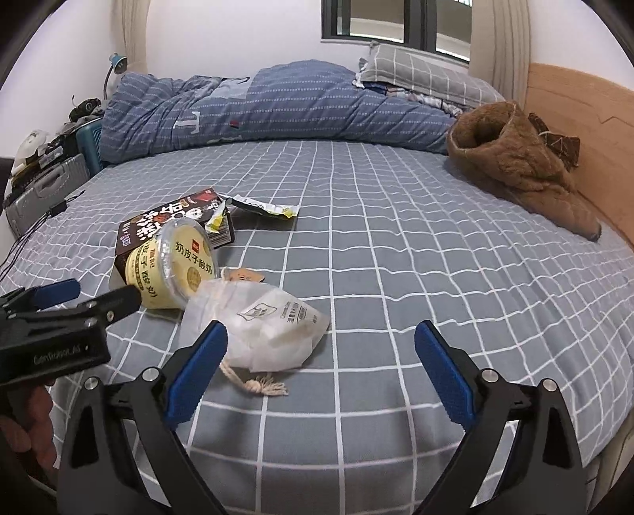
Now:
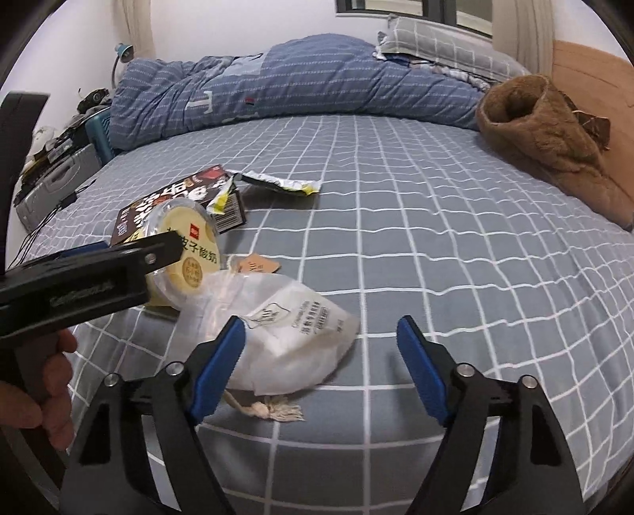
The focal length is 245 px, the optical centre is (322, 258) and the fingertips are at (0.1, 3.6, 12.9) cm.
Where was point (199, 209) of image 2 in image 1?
[199, 228]
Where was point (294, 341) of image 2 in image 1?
[282, 327]
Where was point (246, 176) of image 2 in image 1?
[235, 200]
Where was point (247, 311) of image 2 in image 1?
[240, 309]
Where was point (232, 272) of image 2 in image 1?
[225, 281]
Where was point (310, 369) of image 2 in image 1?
[293, 352]
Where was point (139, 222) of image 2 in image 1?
[142, 236]
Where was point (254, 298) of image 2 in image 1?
[245, 300]
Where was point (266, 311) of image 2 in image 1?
[256, 309]
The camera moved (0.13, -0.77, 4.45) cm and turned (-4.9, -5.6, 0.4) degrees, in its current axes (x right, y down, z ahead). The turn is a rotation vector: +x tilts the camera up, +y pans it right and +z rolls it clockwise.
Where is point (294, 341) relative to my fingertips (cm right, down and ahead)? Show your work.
Same point in image 1: (282, 327)
Lens distortion: small
With the camera's turn undone = (282, 327) rotated by (4.9, 5.6, -0.4) degrees = (307, 304)
Shift in y = 304 - 341 = -37 px
Pixels from centre = 304 - 258 = 46 px
Depth = (focal length * move down - pixels from centre * move ahead) / shift = (245 * (-0.77) - 46 * 4.45) / (-37) = (-188.65 - 204.7) / (-37) = -393.35 / (-37) = 10.6 cm
Right of the camera ≈ -1.3 cm
Down from the camera ≈ 3.8 cm
Offset = (right, down, depth) - fingertips = (-1.3, 3.8, 10.6) - (0.1, 3.6, 12.9) = (-1.4, 0.2, -2.3) cm
Would closing now pinch that exact spot? yes
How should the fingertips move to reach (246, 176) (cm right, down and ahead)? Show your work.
Same point in image 1: (235, 200)
Lens distortion: small
With the camera's turn undone = (235, 200) rotated by (4.9, 5.6, -0.4) degrees = (259, 180)
Shift in x = 259 - 246 = 13 px
Pixels from centre = 259 - 322 = -63 px
Depth = (focal length * move right - pixels from centre * move ahead) / shift = (245 * 0.13 - (-63) * 4.45) / 13 = (31.85 - (-280.35)) / 13 = 312.2 / 13 = 24.0 cm
Right of the camera ≈ -8.1 cm
Down from the camera ≈ -8.6 cm
Offset = (right, down, depth) - fingertips = (-8.1, -8.6, 24.0) - (0.1, 3.6, 12.9) = (-8.2, -12.2, 11.1) cm
Would closing now pinch that exact spot? no
